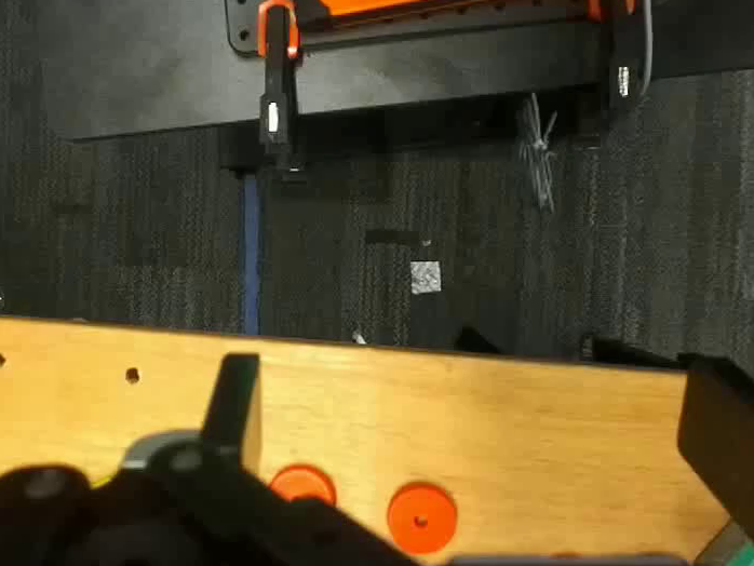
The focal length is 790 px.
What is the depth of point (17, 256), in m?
1.348
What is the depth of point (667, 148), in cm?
124.9
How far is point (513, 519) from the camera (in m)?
0.426
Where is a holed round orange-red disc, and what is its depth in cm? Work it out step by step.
Position in the image: (422, 510)
Opposite edges: (387, 517), (456, 517)
Size in the image = 456 - 387 = 69 px
Actual size ~ 3.7 cm
Depth = focal length * actual size / size in the image = 790 * 3.7 / 69 = 42.4 cm
